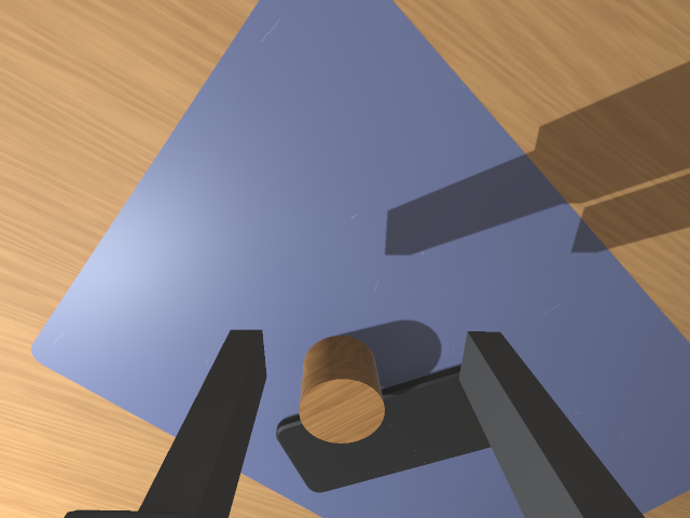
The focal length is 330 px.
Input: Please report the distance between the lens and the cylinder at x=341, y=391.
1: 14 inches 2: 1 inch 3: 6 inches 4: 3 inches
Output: 3
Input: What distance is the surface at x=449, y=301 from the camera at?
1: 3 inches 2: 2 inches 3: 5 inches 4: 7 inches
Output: 4
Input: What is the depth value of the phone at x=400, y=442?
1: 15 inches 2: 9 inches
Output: 2
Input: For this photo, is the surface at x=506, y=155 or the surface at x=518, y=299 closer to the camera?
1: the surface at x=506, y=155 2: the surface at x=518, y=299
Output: 1
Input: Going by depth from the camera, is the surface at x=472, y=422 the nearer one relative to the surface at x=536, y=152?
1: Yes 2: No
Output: 2
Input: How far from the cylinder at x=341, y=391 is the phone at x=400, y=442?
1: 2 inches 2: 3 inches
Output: 2
